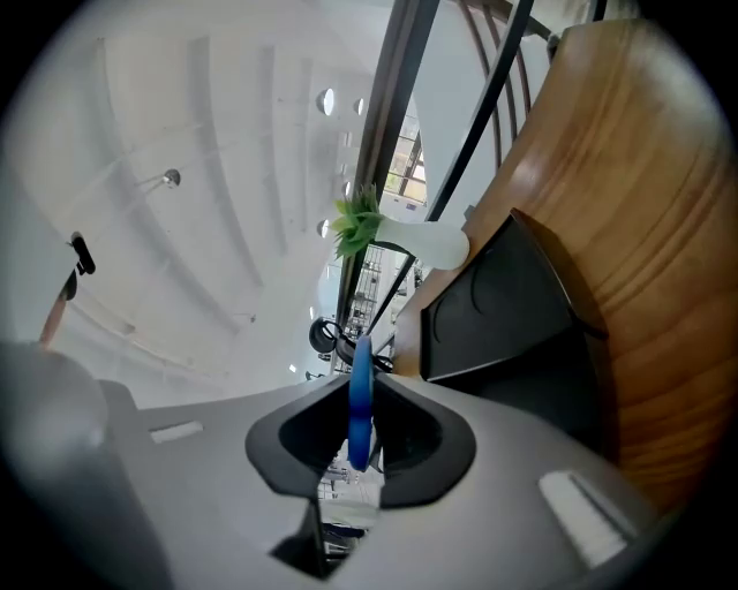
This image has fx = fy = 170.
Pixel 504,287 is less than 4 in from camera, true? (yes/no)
no
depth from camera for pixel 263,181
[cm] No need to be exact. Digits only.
334
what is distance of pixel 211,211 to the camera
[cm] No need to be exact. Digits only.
241
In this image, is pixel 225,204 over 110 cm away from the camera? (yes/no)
yes
